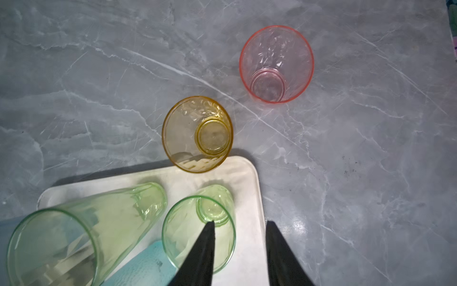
The tray located at <245, 270> within 0.1 metres of the fingers' ends? (yes/no)

No.

